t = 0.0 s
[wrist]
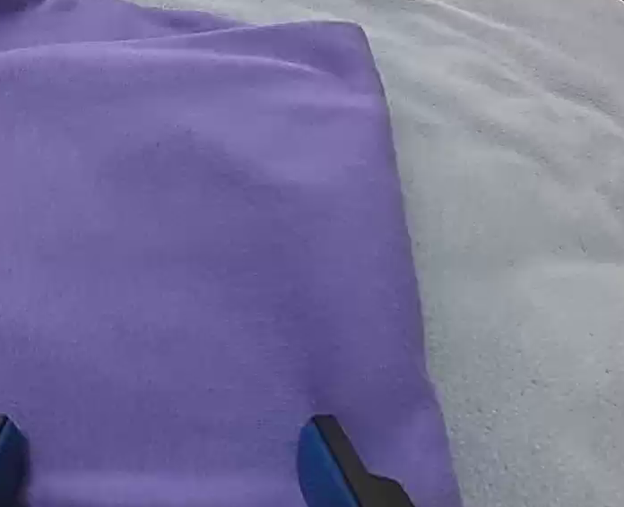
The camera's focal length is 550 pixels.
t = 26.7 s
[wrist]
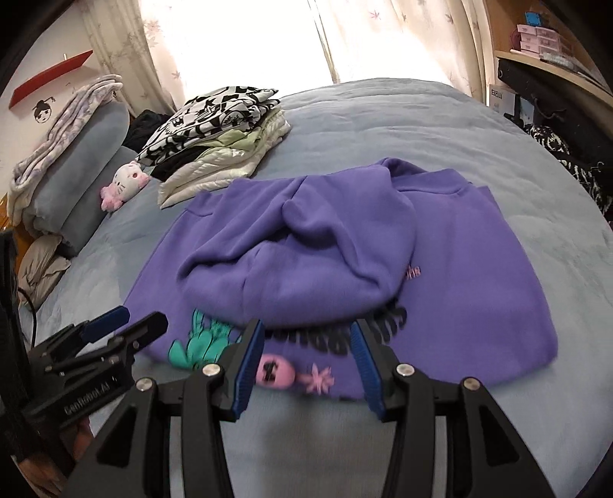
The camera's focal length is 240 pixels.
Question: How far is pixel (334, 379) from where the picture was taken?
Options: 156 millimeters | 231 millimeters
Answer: 156 millimeters

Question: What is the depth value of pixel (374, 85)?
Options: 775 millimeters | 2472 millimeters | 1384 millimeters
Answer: 775 millimeters

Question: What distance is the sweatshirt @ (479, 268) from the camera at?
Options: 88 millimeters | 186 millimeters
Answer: 186 millimeters

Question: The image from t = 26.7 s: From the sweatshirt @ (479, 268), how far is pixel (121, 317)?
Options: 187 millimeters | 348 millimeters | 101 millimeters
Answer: 348 millimeters

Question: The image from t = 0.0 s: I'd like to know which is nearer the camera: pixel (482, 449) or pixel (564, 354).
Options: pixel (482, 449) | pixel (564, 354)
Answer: pixel (482, 449)

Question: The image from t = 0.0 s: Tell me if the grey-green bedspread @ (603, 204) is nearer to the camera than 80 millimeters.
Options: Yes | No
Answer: No

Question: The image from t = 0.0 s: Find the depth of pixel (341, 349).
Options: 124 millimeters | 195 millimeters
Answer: 124 millimeters

